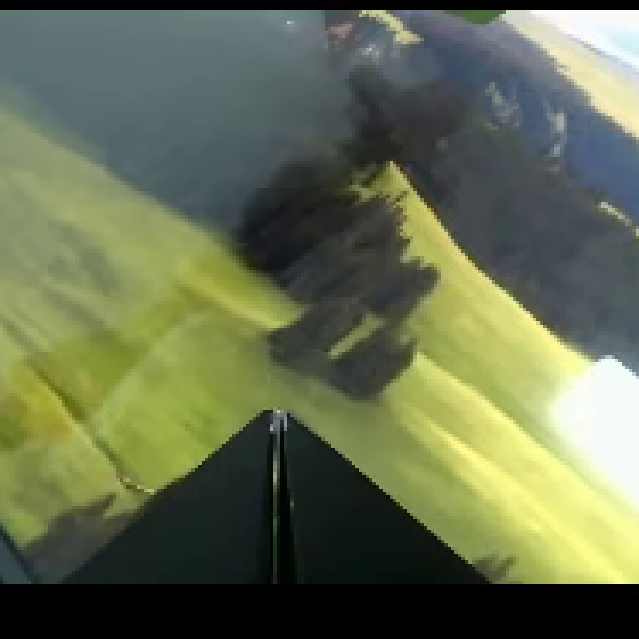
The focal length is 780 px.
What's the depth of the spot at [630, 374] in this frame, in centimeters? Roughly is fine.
45
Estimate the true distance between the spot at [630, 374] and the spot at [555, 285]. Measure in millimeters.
66
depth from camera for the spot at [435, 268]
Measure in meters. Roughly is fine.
0.47
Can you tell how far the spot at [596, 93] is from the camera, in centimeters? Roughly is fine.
53
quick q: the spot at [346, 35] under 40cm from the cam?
No.
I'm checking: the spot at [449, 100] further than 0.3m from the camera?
Yes.
